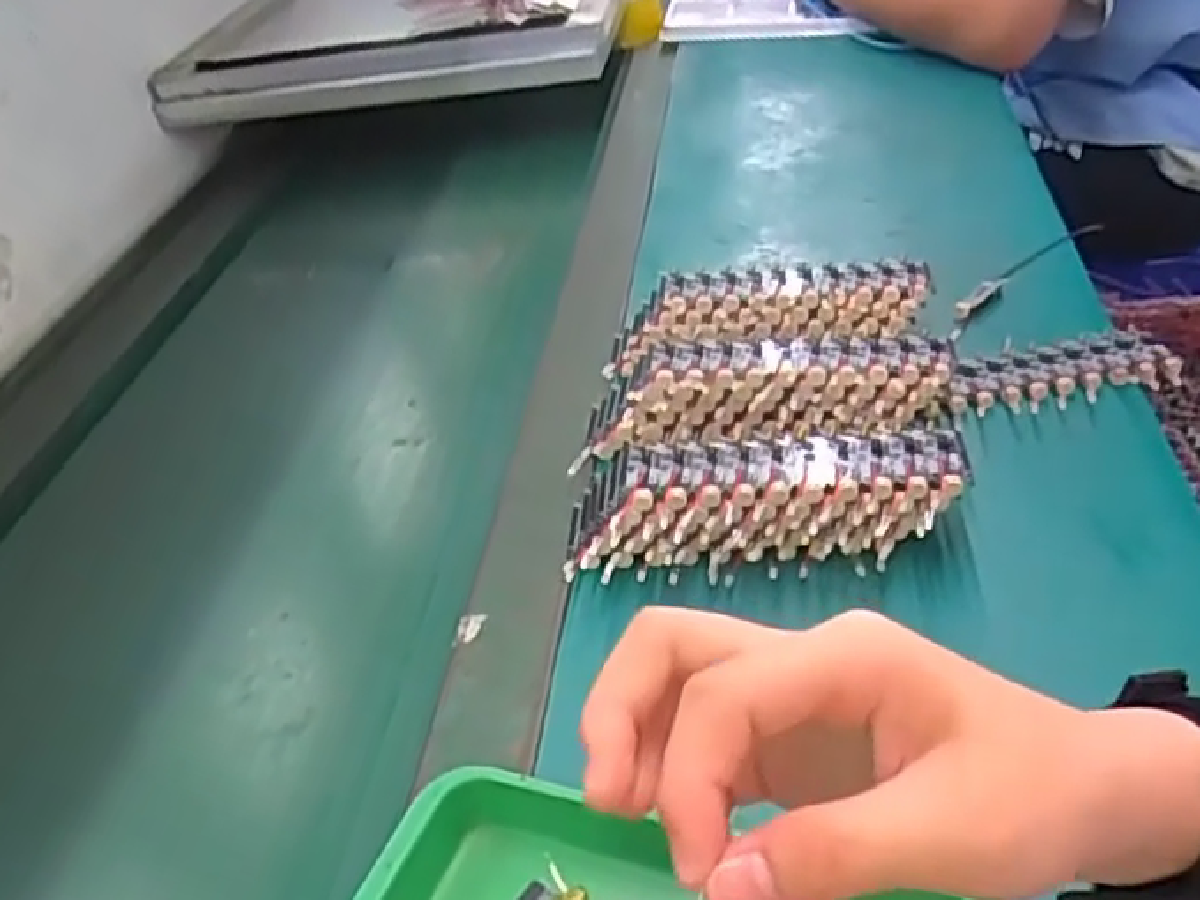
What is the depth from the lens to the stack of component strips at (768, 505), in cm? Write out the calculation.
Edges: (573, 515), (966, 490)
Actual size across the line of sight ≈ 19.0 cm
Apparent size = sqrt((966 - 573)^2 + (515 - 490)^2) = 394 px
Focal length ≈ 1080 px
Depth = focal length * actual size / apparent size = 1080 * 19.0 / 394 = 52.1 cm
